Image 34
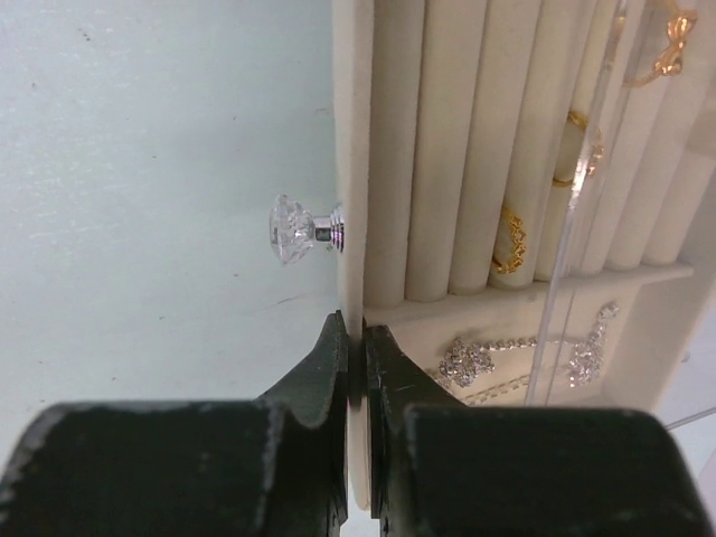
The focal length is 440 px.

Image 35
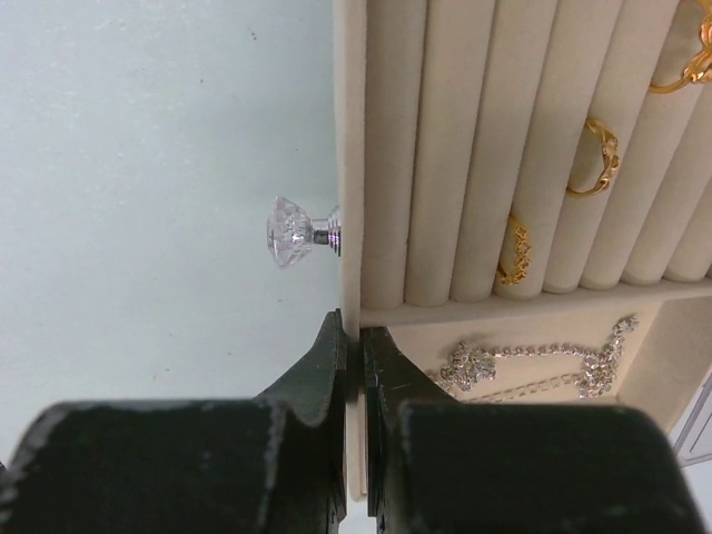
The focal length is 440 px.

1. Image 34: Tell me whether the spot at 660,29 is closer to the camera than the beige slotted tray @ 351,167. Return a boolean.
False
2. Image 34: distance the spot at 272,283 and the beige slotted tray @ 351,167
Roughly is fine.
Approximately 11 cm.
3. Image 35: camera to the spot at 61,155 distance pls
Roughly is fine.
Approximately 16 cm.
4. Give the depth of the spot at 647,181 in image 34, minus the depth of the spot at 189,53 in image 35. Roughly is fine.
5 cm.
